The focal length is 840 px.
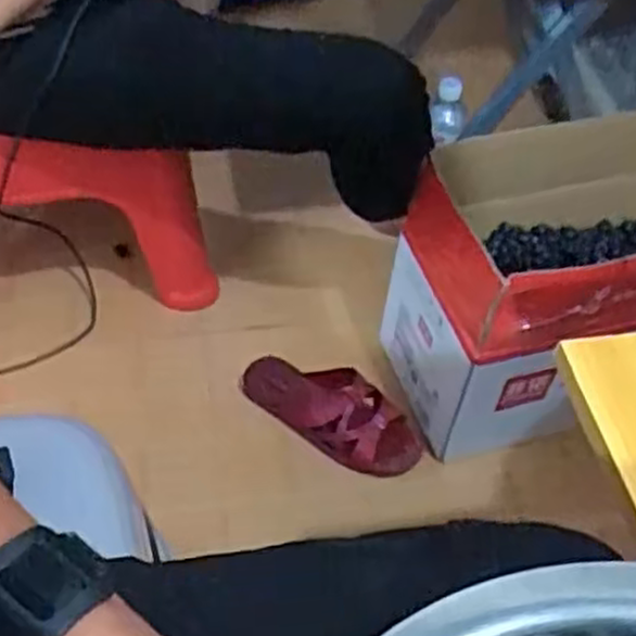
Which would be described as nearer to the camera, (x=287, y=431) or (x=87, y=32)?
(x=87, y=32)

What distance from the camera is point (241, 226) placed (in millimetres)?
1203

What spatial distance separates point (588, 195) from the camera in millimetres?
1035

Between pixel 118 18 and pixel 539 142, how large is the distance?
0.478m

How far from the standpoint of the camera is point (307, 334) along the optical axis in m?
1.141

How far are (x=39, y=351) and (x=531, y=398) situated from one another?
0.602 metres

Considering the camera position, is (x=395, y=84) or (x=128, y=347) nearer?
(x=395, y=84)

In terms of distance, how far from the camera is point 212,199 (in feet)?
4.062

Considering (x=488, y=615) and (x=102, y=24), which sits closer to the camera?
(x=488, y=615)

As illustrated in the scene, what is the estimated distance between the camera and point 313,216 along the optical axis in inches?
50.34

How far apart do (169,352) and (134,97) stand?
1.169 ft

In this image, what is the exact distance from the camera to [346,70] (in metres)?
0.806

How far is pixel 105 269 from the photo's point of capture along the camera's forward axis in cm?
115.5

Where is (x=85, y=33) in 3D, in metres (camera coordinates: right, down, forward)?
(-0.218, -0.267, 0.779)

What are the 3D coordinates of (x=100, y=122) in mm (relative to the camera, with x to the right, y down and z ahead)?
(-222, -200, 848)

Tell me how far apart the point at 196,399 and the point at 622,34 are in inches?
37.38

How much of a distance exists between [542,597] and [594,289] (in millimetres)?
555

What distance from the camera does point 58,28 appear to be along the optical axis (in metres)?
0.771

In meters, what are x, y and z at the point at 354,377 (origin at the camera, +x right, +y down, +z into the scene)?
(0.043, 0.070, 1.001)

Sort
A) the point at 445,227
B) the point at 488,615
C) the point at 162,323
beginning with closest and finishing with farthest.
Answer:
the point at 488,615, the point at 445,227, the point at 162,323

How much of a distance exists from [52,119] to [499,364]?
0.521 metres

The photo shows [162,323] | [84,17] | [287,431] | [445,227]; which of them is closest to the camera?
[84,17]

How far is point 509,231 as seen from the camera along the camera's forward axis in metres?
1.007
